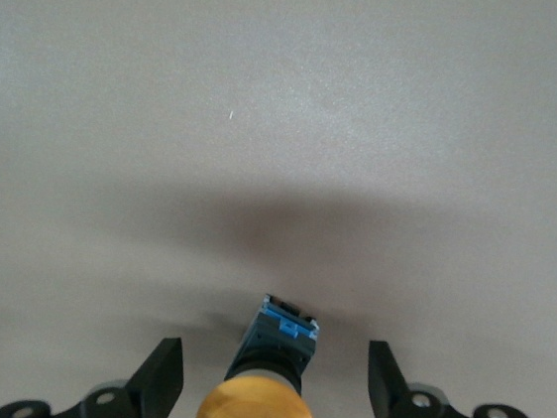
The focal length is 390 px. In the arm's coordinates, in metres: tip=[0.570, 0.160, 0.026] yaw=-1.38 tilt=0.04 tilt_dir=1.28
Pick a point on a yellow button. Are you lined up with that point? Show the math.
Yellow button: pixel (257, 413)
Spot straight below the gripper: (278, 355)
Error right in the picture ≈ -0.002 m
Error up in the picture ≈ 0.006 m (measured parallel to the ground, though from here the point appears below the landing spot)
Picture right, in the arm's axes = (cos(yaw), sin(yaw)) = (cos(-1.38), sin(-1.38)) = (0.190, -0.982)
Picture up, in the arm's axes = (-sin(yaw), cos(yaw)) = (0.982, 0.190)
Move = error right × picture right + error up × picture up = -0.002 × (0.190, -0.982) + 0.006 × (0.982, 0.190) = (0.006, 0.003) m
Target = tip + move = (0.570, 0.160) + (0.006, 0.003) = (0.576, 0.163) m
Length of the move = √(0.006² + 0.003²) = 0.007 m
Lined up (within 0.02 m)? 0.007 < 0.02, so yes
